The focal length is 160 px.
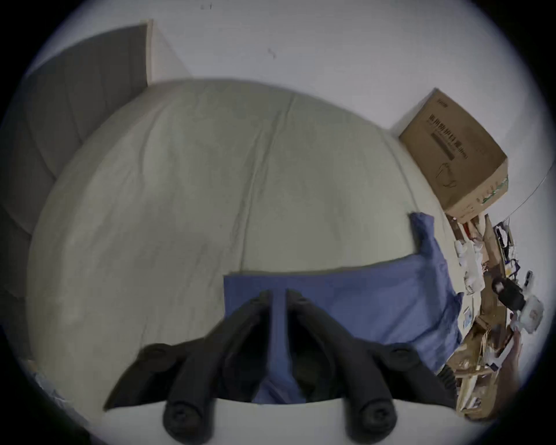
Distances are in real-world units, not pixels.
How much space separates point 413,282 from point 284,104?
1.949 ft

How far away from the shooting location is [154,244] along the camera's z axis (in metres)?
0.17

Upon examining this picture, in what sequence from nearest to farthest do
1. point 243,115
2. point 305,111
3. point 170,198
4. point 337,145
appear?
point 170,198 → point 243,115 → point 337,145 → point 305,111

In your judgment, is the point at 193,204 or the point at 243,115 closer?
the point at 193,204

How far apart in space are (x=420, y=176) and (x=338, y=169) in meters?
0.62

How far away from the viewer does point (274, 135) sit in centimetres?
32.8

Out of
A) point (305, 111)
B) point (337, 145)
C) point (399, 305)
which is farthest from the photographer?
point (305, 111)

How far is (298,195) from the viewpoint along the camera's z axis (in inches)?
10.44

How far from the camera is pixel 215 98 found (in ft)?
1.17

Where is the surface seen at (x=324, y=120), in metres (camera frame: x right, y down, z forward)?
(0.147, -0.329, 0.451)

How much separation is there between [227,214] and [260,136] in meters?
0.20

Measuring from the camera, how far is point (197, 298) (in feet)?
0.51

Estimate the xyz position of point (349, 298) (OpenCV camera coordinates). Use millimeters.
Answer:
(100, 106, 204)

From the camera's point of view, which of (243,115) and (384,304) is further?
(243,115)

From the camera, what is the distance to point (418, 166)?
0.65 metres

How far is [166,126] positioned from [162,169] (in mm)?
139

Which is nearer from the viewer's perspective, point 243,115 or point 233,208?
point 233,208

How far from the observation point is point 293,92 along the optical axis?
1.723ft

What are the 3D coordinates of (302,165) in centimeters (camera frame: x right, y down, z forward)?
(4.7, -11.2, 30.5)

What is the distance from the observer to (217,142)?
0.891 feet

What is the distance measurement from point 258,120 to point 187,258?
1.121 ft

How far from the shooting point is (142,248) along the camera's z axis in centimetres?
15.7

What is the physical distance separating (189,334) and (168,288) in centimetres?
5.6
